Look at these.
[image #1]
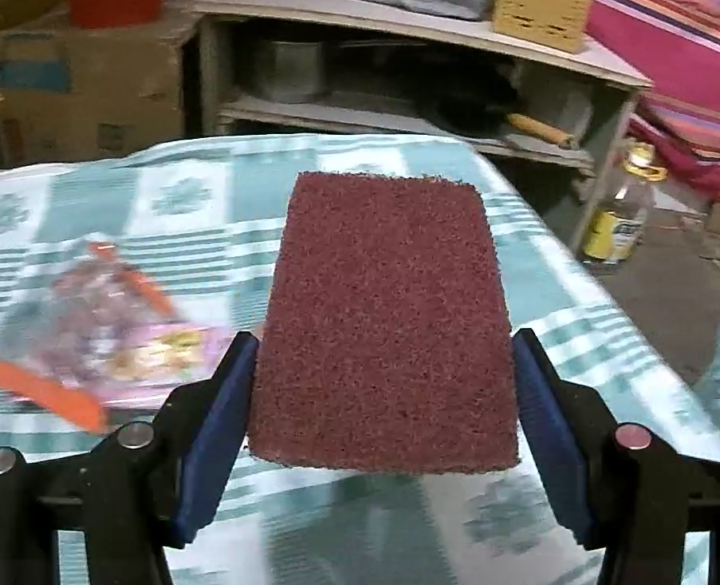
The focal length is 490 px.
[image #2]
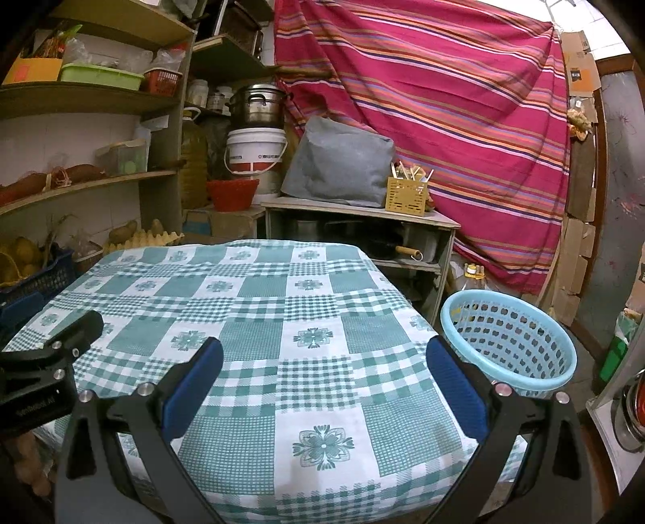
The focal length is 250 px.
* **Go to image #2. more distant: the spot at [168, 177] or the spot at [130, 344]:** the spot at [168, 177]
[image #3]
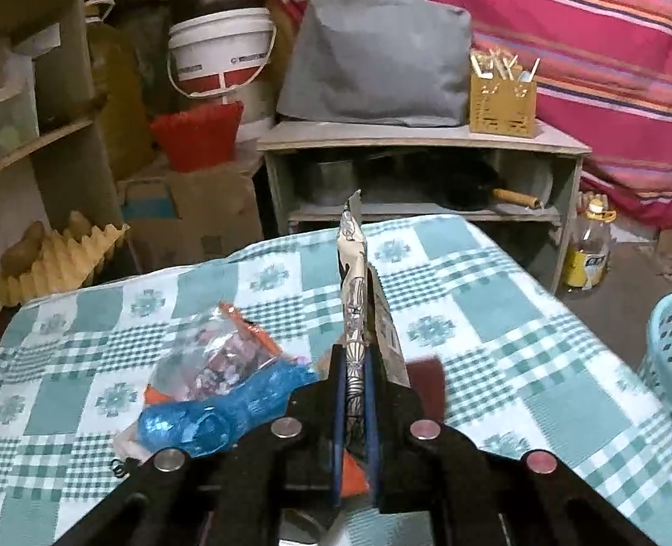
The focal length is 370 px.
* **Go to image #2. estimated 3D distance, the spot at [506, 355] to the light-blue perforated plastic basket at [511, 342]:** 0.030 metres
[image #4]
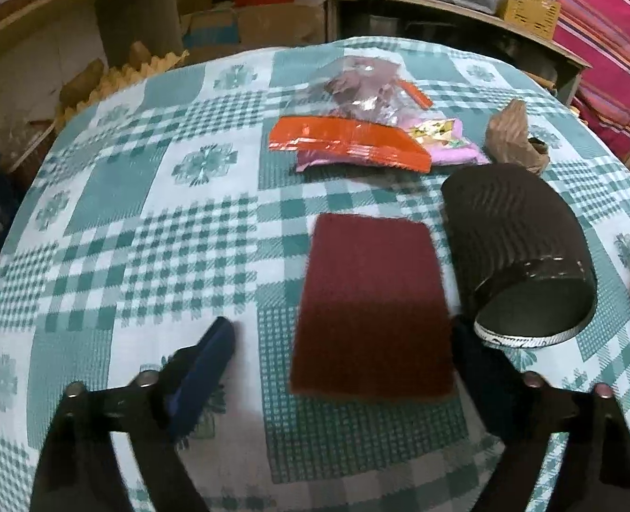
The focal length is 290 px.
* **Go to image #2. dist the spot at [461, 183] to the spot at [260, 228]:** 0.986 metres
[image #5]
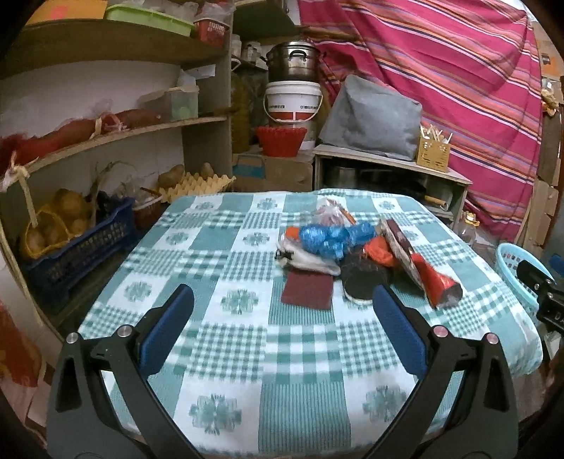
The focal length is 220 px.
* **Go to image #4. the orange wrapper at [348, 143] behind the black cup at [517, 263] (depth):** 0.055 metres
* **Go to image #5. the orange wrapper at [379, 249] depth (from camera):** 0.258 metres
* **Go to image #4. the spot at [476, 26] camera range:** 0.577 metres
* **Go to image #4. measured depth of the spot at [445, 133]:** 0.182 metres
